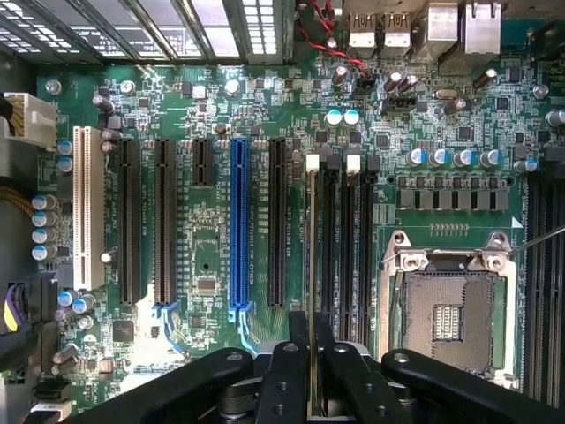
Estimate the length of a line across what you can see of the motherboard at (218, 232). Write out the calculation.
Physical span: about 26.5 cm
Edge pixels: (51, 240), (526, 218)
Apparent span = sqrt((526 - 51)^2 + (240 - 218)^2) = 476 px
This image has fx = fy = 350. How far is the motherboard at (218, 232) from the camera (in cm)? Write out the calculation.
Depth = focal length * physical span / apparent span = 350 * 26.5 / 476 = 19.5 cm
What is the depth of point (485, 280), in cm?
19.1
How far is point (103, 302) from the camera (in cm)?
19.5
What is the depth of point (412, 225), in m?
0.192
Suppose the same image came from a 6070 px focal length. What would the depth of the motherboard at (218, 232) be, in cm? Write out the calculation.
Depth = focal length * physical span / apparent span = 6070 * 26.5 / 476 = 337.9 cm
